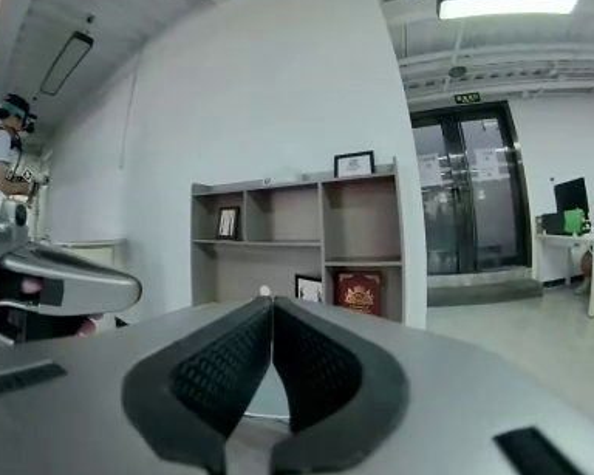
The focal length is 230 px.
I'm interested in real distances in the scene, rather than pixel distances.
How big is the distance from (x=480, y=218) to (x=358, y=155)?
9.864 ft

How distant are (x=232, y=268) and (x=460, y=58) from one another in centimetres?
291.5

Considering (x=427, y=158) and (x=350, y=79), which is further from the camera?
(x=427, y=158)

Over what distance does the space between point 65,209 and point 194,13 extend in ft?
9.045

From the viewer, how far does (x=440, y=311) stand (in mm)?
2662

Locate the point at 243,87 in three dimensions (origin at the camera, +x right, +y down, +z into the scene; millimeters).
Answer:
(-274, -774, 1027)

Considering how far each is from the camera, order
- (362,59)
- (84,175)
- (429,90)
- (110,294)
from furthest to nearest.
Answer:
(429,90) → (84,175) → (362,59) → (110,294)

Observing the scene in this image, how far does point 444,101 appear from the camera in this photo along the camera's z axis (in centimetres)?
260.3

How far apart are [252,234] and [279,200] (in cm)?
18.4

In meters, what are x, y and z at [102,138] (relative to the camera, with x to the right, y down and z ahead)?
(-1.909, -0.890, 1.700)

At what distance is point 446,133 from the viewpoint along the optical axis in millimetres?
2871

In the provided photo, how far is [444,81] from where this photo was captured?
230.6 centimetres

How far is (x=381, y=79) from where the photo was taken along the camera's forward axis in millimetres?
775

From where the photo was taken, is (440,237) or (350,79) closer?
(350,79)

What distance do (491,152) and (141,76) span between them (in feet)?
14.039

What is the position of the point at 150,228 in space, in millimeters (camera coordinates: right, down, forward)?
(-938, -29, 1349)

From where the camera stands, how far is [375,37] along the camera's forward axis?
75.7 centimetres

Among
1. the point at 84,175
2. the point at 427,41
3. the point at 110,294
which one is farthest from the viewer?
the point at 84,175

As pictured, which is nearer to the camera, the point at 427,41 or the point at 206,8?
the point at 206,8

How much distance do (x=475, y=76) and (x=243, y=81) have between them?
3.172 meters

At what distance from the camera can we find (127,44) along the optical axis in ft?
4.737

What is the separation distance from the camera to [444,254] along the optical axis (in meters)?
3.029

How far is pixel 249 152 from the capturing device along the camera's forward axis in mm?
1027
